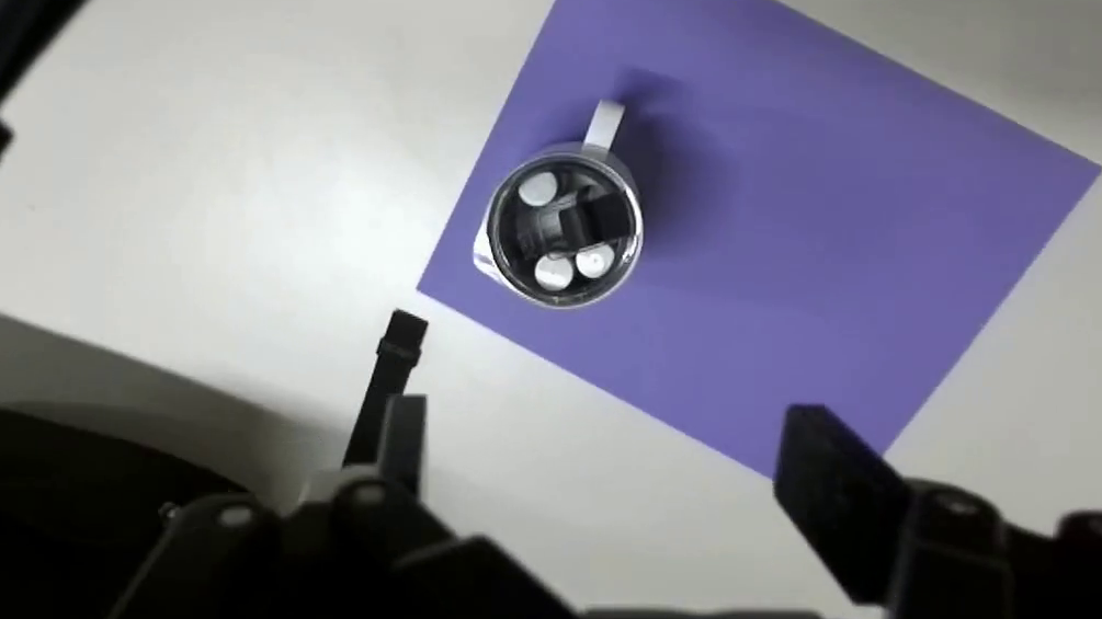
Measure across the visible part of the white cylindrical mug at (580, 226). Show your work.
Actual size ≈ 8.4 cm
Opposite edges: (527, 158), (624, 282)
Apparent size = √((624 − 527)² + (282 − 158)²) = 157 px
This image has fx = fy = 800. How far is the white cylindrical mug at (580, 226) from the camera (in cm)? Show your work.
Distance from the camera = focal length × actual size ÷ apparent size = 800 × 8.4 ÷ 157 = 42.8 cm
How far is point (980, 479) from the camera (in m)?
0.528
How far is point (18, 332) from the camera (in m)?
0.635
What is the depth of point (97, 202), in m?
0.587
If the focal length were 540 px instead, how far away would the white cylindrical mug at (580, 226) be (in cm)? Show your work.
Distance from the camera = focal length × actual size ÷ apparent size = 540 × 8.4 ÷ 157 = 28.9 cm
